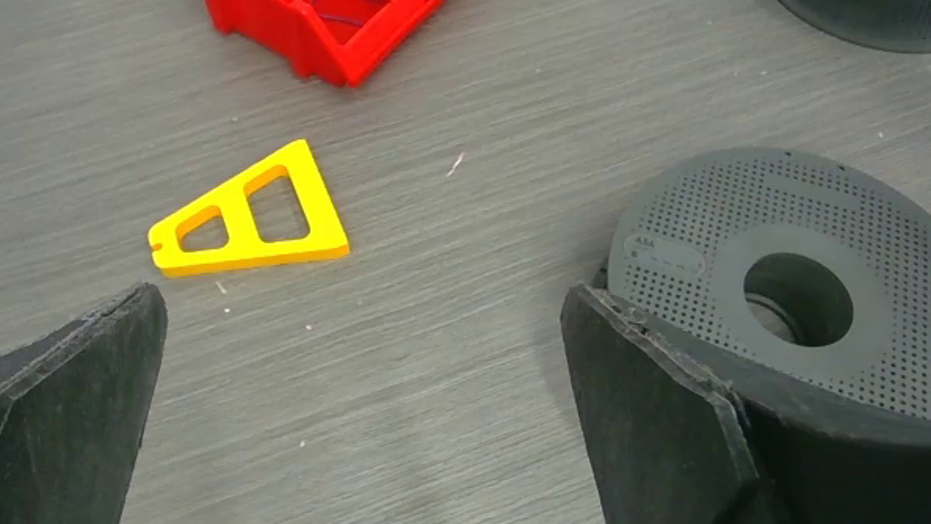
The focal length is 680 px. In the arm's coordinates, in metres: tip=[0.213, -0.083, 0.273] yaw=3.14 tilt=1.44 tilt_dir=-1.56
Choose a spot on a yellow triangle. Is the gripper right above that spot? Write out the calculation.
Yellow triangle: pixel (246, 253)
Where the gripper would land: (409, 509)
Offset right in the image ≈ -0.103 m
Offset up in the image ≈ 0.156 m
Image right, in the arm's axes = (cos(yaw), sin(yaw)) = (cos(3.14), sin(3.14)) = (-1.000, 0.002)
Image up, in the arm's axes = (-sin(yaw), cos(yaw)) = (-0.002, -1.000)
Move = offset right × image right + offset up × image up = -0.103 × (-1.000, 0.002) + 0.156 × (-0.002, -1.000) = (0.103, -0.156) m
New position = tip + move = (0.213, -0.083) + (0.103, -0.156) = (0.316, -0.239) m
Distance to move = √(0.103² + (-0.156)²) = 0.187 m
Lined up (within 0.02 m)? 0.187 ≥ 0.02, so no
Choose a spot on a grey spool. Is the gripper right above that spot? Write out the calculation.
Grey spool: pixel (767, 240)
Where the gripper would land: (409, 509)
Offset right in the image ≈ 0.204 m
Offset up in the image ≈ 0.124 m
Image right, in the arm's axes = (cos(yaw), sin(yaw)) = (cos(3.14), sin(3.14)) = (-1.000, 0.002)
Image up, in the arm's axes = (-sin(yaw), cos(yaw)) = (-0.002, -1.000)
Move = offset right × image right + offset up × image up = 0.204 × (-1.000, 0.002) + 0.124 × (-0.002, -1.000) = (-0.204, -0.124) m
New position = tip + move = (0.213, -0.083) + (-0.204, -0.124) = (0.009, -0.207) m
Distance to move = √((-0.204)² + (-0.124)²) = 0.239 m
Lined up (within 0.02 m)? 0.239 ≥ 0.02, so no
